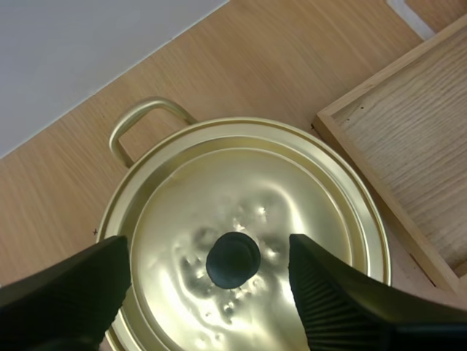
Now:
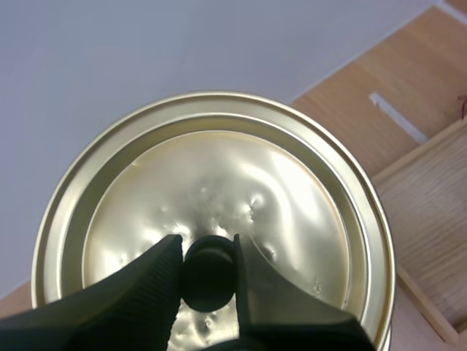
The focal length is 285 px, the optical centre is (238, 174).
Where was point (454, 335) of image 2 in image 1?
[453, 280]
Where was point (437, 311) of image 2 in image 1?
[435, 251]
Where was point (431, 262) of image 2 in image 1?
[430, 193]
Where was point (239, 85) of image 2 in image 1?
out of view
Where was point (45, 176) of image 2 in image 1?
out of view
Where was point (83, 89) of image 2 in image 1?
out of view
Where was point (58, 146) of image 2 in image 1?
out of view
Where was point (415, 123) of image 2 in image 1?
[421, 14]
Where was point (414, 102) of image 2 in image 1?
out of view
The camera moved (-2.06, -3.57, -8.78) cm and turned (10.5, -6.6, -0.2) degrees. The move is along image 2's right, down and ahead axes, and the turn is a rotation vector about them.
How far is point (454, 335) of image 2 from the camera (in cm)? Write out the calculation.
Same point in image 1: (453, 280)
Lens distortion: small
Without the rotation = (453, 280) rotated by (-10.5, 6.6, 0.2) degrees = (535, 362)
Parallax in x = 535 − 454 = 81 px
Pixels from centre = 535 − 238 = 297 px
Depth = (focal length × move right − pixels from centre × move ahead) ÷ parallax = (285 × (-2.06) − 297 × (-8.78)) ÷ 81 = (-587.1 − (-2607.66)) ÷ 81 = 2020.56 ÷ 81 = 24.9 cm
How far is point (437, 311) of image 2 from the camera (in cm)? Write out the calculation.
Same point in image 1: (435, 251)
Lens distortion: small
Without the rotation = (435, 251) rotated by (-10.5, 6.6, 0.2) degrees = (506, 323)
Parallax in x = 506 − 437 = 69 px
Pixels from centre = 506 − 238 = 268 px
Depth = (focal length × move right − pixels from centre × move ahead) ÷ parallax = (285 × (-2.06) − 268 × (-8.78)) ÷ 69 = (-587.1 − (-2353.04)) ÷ 69 = 1765.94 ÷ 69 = 25.6 cm
